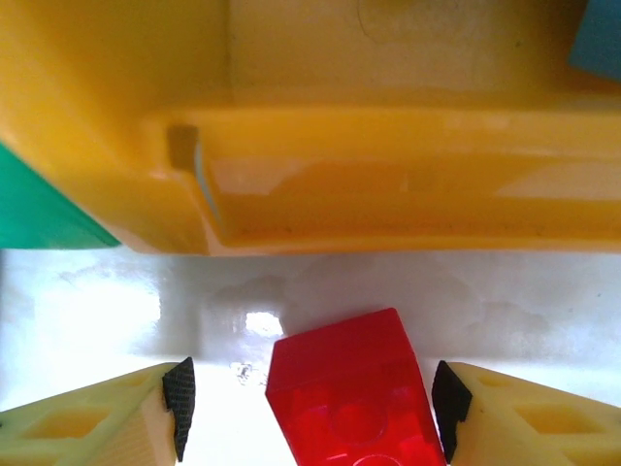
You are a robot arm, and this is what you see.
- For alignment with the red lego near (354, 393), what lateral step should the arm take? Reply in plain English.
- My estimate is 0.008 meters to the right.
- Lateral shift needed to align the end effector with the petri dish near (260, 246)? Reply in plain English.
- I'd need a view that shows the petri dish, and this one doesn't.
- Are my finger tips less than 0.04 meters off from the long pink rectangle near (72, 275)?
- I can't see the long pink rectangle here.
